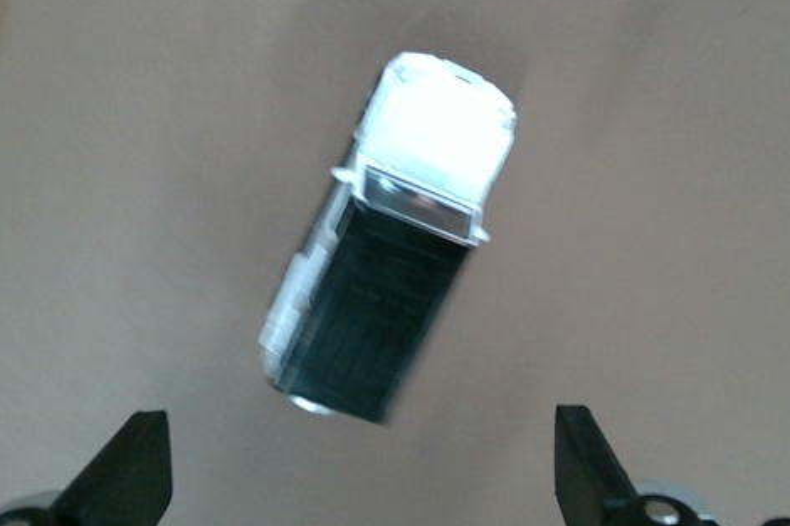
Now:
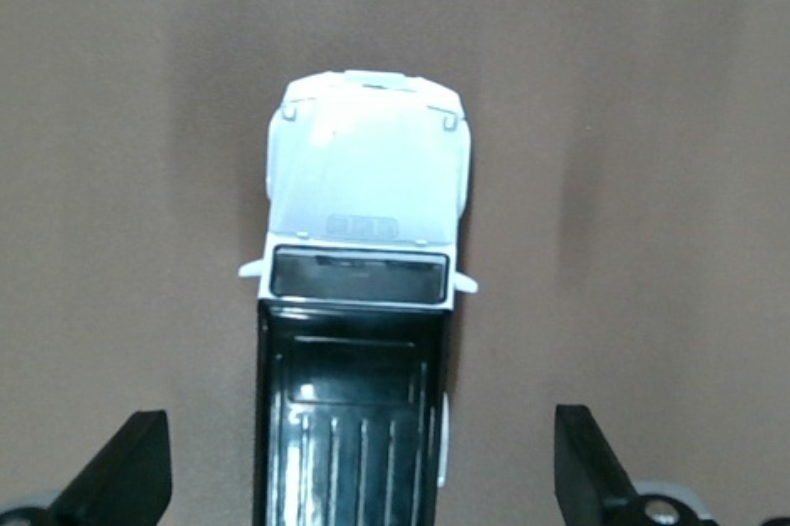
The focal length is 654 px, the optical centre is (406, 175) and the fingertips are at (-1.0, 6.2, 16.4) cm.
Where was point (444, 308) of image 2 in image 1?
[468, 243]
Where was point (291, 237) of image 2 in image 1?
[376, 162]
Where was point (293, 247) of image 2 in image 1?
[375, 170]
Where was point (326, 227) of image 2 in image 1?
[400, 164]
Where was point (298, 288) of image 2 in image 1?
[376, 197]
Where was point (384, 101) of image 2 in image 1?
[466, 92]
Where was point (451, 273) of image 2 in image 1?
[475, 224]
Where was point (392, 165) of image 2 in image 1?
[457, 137]
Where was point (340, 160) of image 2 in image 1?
[424, 121]
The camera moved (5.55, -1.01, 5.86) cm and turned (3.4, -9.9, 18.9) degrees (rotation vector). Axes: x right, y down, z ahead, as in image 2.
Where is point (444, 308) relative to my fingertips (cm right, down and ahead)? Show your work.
Same point in image 1: (468, 243)
Lens distortion: small
Corrected for the turn = (468, 243) rotated by (-3.4, 9.9, -18.9) degrees = (610, 241)
Disparity in x = 610 - 444 = 166 px
Pixels from centre = 610 - 406 = 204 px
Depth = (focal length · move right - pixels from centre · move ahead) / disparity = (654 · 5.55 - 204 · 5.86) / 166 = (3629.7 - 1195.44) / 166 = 2434.26 / 166 = 14.7 cm
Right of the camera = (x - centre x) · depth / focal length = (444 - 406) · 14.7 / 654 = 0.9 cm
Down from the camera = (y - centre y) · depth / focal length = (308 - 175) · 14.7 / 654 = 3.0 cm
From the fingertips = (right, down, depth) - fingertips = (0.9, 3.0, 14.7) - (-1.0, 6.2, 16.4) = (1.9, -3.2, -1.7) cm
Between the fingers? no
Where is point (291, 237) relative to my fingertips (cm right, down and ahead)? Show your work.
Same point in image 1: (376, 162)
Lens distortion: small
Corrected for the turn = (376, 162) rotated by (-3.4, 9.9, -18.9) degrees = (491, 192)
Disparity in x = 491 - 291 = 200 px
Pixels from centre = 491 - 406 = 85 px
Depth = (focal length · move right - pixels from centre · move ahead) / disparity = (654 · 5.55 - 85 · 5.86) / 200 = (3629.7 - 498.1) / 200 = 3131.6 / 200 = 15.7 cm
Right of the camera = (x - centre x) · depth / focal length = (291 - 406) · 15.7 / 654 = -2.8 cm
Down from the camera = (y - centre y) · depth / focal length = (237 - 175) · 15.7 / 654 = 1.5 cm
From the fingertips = (right, down, depth) - fingertips = (-2.8, 1.5, 15.7) - (-1.0, 6.2, 16.4) = (-1.8, -4.7, -0.7) cm
Between the fingers? no
